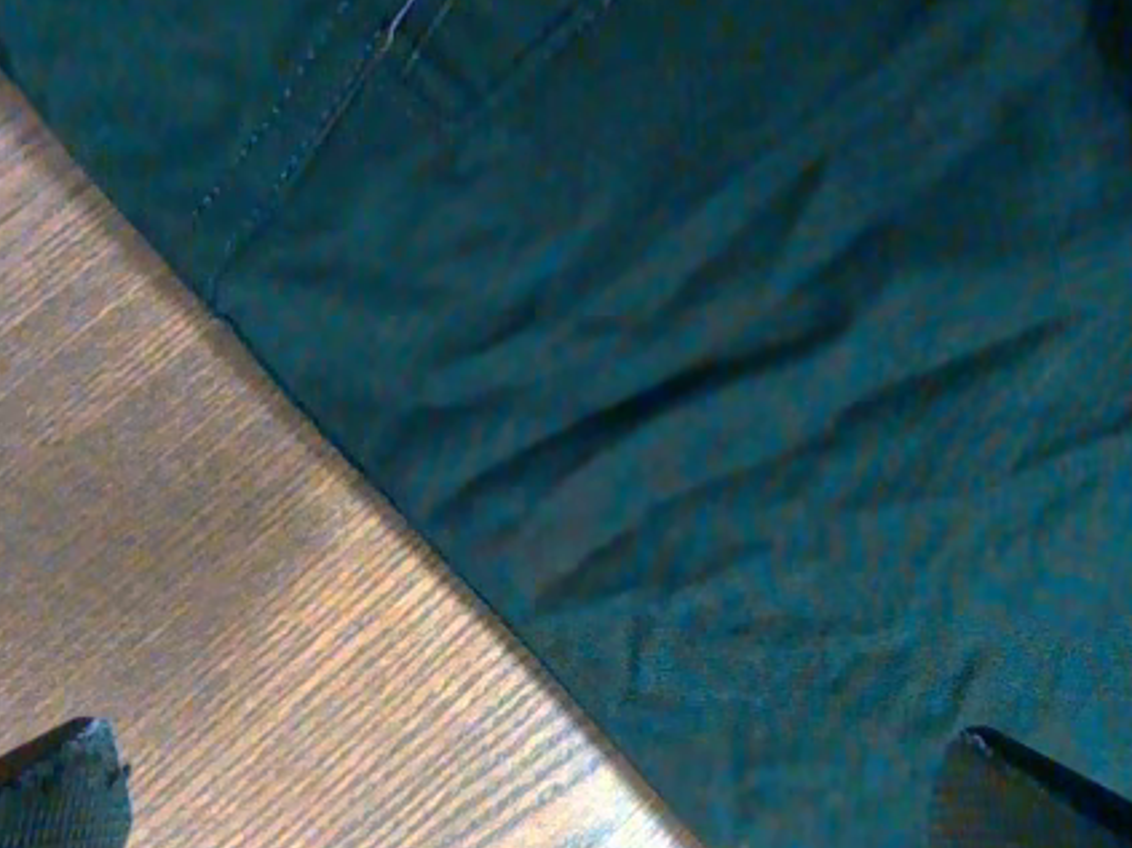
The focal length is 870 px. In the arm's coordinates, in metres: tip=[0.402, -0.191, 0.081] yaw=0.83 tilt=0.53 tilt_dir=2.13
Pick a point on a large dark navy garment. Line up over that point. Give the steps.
Large dark navy garment: pixel (817, 298)
Going straight down, the gripper lands at: (460, 649)
Error right in the image ≈ 0.084 m
Error up in the image ≈ 0.081 m
Image right, in the arm's axes = (cos(yaw), sin(yaw)) = (cos(0.83), sin(0.83)) = (0.675, 0.738)
Image up, in the arm's axes = (-sin(yaw), cos(yaw)) = (-0.738, 0.675)
Move = error right · image right + error up · image up = 0.084 · (0.675, 0.738) + 0.081 · (-0.738, 0.675) = (-0.003, 0.117) m
Goal = tip + move = (0.402, -0.191) + (-0.003, 0.117) = (0.399, -0.074) m
Distance to move = √((-0.003)² + 0.117²) = 0.117 m
Lined up before moving (within 0.02 m)? 0.117 ≥ 0.02, so no
